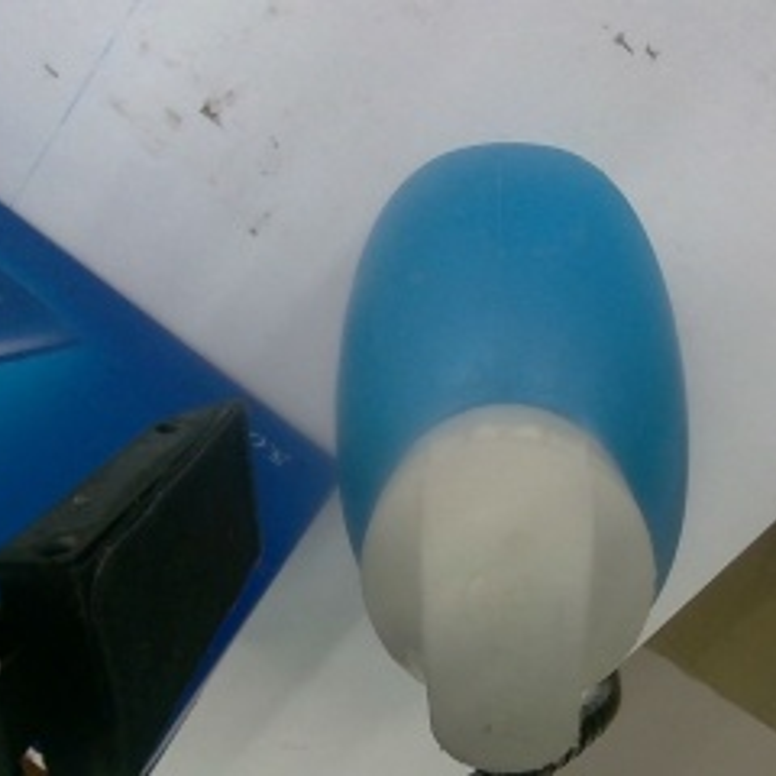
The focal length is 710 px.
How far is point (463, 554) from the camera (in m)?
0.067
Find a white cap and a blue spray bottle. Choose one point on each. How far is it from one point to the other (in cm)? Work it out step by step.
White cap: pixel (509, 557), depth ≈ 6.6 cm
Blue spray bottle: pixel (515, 415), depth ≈ 7.8 cm
Offset in the image plane ≈ 1.3 cm
Depth offset = 7.8 - 6.6 = 1.2 cm
Total distance = sqrt(offset in the image plane^2 + depth offset^2) = sqrt(1.3^2 + 1.2^2) = 1.8 cm
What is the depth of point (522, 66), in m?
0.228
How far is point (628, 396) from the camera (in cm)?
8.7
